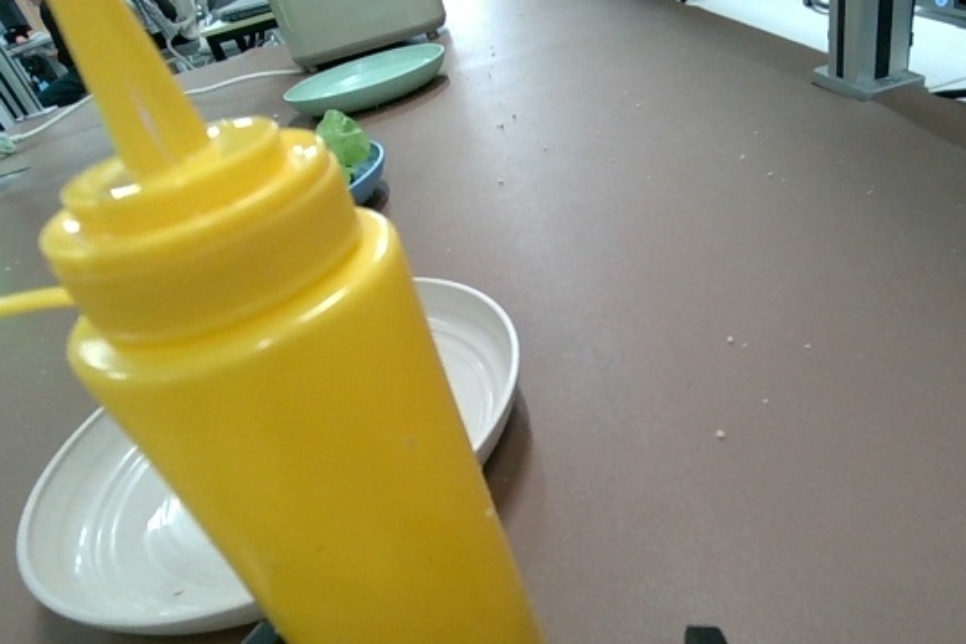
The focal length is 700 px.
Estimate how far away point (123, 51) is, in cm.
7.9
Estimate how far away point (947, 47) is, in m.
0.531
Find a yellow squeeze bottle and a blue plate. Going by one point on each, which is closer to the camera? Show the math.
Yellow squeeze bottle: pixel (254, 340), depth ≈ 8.2 cm
Blue plate: pixel (369, 171), depth ≈ 50.3 cm
Depths: 8.2 < 50.3
Closer: yellow squeeze bottle
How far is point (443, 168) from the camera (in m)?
0.556
